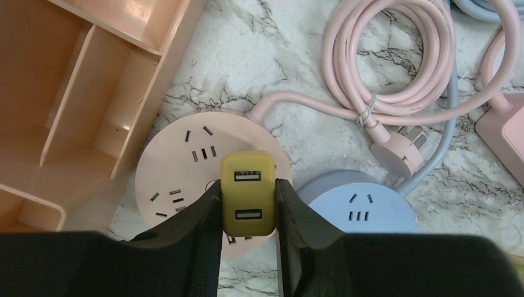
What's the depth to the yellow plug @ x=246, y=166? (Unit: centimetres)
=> 12.4 cm
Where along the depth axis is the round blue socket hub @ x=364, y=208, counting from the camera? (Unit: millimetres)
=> 201 mm
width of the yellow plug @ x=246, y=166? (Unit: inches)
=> 0.9 in
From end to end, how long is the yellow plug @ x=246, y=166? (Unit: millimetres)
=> 40 mm
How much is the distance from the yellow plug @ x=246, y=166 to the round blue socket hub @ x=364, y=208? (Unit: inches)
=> 4.7 in
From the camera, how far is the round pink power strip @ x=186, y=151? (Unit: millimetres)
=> 177 mm
